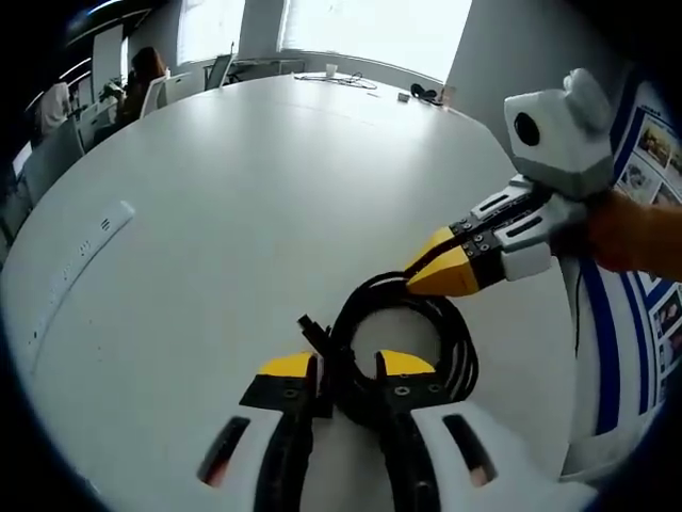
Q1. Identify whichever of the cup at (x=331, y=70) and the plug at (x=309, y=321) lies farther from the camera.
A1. The cup is further.

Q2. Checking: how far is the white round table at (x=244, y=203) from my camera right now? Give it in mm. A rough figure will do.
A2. Somewhere near 207 mm.

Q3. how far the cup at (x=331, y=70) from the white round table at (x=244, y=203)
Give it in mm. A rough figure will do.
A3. Around 1302 mm.

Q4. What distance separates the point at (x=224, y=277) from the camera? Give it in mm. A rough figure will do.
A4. 153 mm from the camera.

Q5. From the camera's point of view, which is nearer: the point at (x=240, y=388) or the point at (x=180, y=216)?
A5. That's the point at (x=240, y=388).

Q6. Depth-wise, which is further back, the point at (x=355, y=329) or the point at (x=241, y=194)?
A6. The point at (x=241, y=194).

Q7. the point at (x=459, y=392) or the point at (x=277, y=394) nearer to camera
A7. Should be the point at (x=277, y=394).

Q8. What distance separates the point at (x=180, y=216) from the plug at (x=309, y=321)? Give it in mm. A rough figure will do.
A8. I get 176 mm.

